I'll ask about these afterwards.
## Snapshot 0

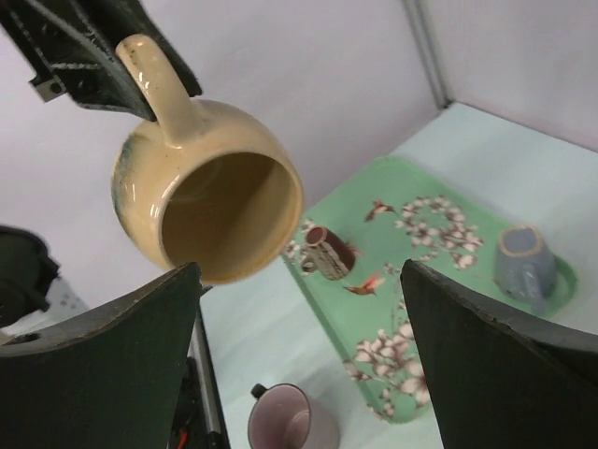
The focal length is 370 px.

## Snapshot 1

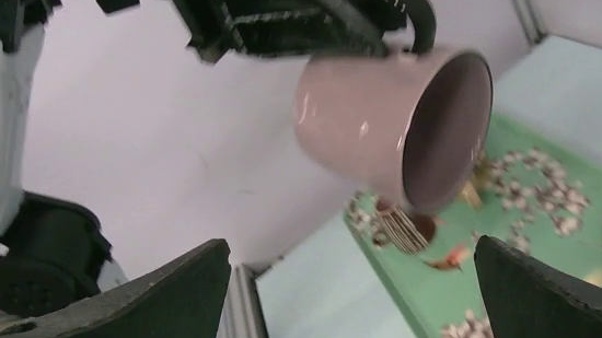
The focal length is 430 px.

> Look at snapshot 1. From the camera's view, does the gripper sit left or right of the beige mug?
left
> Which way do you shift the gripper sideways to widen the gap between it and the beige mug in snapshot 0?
right
